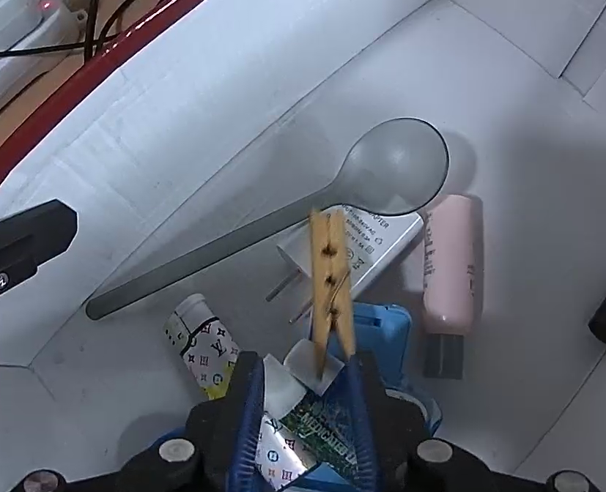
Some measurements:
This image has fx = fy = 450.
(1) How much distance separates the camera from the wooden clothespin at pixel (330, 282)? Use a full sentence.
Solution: The wooden clothespin at pixel (330, 282) sits 147 millimeters from the camera.
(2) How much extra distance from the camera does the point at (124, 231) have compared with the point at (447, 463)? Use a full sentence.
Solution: How much farther the point at (124, 231) is than the point at (447, 463) from the camera: 106 millimeters.
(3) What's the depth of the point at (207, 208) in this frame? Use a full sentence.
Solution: The point at (207, 208) has a depth from the camera of 196 millimeters.
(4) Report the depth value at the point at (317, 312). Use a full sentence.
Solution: Along the camera's viewing axis, the point at (317, 312) is 142 millimeters out.
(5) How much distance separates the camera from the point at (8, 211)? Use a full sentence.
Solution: The point at (8, 211) has a depth from the camera of 116 millimeters.
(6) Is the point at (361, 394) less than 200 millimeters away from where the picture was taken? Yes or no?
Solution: Yes
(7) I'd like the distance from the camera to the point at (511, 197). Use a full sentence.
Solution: The point at (511, 197) appears at a camera distance of 187 millimeters.
